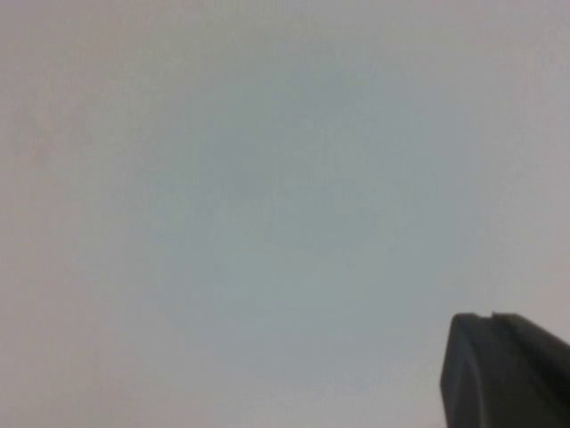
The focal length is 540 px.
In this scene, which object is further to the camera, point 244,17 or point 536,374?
point 244,17

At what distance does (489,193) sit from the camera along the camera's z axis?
1.016ft

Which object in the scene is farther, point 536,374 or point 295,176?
point 295,176

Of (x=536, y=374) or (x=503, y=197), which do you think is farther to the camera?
(x=503, y=197)

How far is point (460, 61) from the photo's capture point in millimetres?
299

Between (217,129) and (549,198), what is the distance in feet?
0.630

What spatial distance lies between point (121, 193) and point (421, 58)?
7.37 inches

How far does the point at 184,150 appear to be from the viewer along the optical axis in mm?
313

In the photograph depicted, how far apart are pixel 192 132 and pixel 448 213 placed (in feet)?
0.505

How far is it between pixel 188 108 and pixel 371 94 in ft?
0.341

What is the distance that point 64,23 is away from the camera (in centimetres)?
30.6

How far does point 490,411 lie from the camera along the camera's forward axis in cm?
7.9

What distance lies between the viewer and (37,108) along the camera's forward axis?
31.4 cm

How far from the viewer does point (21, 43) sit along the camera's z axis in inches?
12.14

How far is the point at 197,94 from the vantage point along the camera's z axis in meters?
0.308

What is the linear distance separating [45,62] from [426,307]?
0.855 feet

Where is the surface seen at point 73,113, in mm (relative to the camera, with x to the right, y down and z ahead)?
(-123, -61, 313)

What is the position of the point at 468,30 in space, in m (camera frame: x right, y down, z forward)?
(0.099, -0.102, 0.297)

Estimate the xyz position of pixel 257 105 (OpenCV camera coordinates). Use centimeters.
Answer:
(-1.7, -6.4, 30.7)

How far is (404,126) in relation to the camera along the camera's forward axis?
0.305m

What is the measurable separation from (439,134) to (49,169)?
22.6 centimetres
